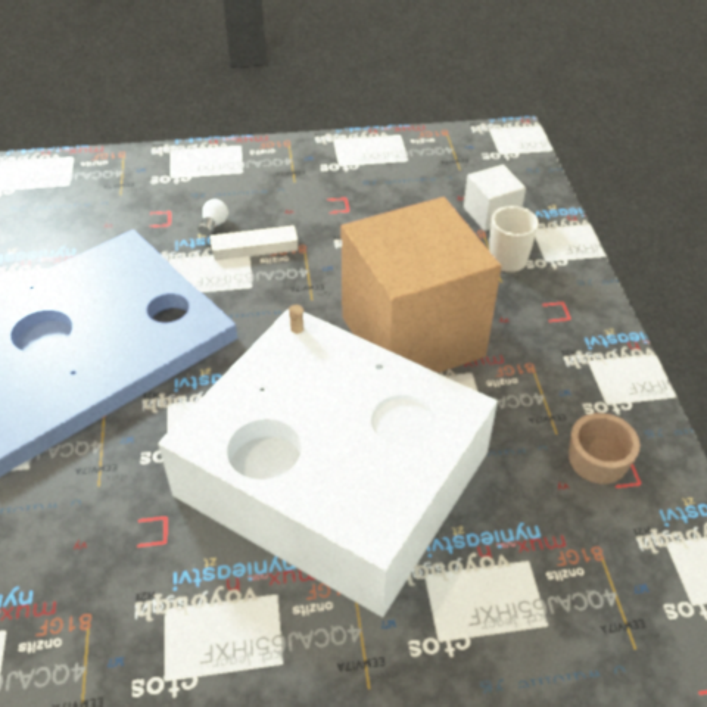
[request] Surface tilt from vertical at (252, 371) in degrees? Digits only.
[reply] 90
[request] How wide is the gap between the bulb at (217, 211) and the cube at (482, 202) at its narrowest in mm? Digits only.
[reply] 204
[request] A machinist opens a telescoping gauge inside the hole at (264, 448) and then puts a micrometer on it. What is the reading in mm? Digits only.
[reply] 44
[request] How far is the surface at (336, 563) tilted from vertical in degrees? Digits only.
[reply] 0
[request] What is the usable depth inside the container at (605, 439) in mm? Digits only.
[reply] 19
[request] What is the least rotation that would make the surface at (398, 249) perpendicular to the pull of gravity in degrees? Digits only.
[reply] 0
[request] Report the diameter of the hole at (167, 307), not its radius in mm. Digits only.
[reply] 32
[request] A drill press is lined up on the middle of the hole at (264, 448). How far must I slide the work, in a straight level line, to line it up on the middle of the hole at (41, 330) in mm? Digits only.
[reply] 219
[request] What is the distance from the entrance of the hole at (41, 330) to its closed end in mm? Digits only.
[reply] 13
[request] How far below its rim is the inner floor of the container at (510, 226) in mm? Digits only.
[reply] 38
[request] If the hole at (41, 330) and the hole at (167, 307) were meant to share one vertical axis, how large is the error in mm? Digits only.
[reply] 90
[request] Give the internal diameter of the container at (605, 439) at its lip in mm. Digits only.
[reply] 35
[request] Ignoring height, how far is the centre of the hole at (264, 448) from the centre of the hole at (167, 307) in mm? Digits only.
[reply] 180
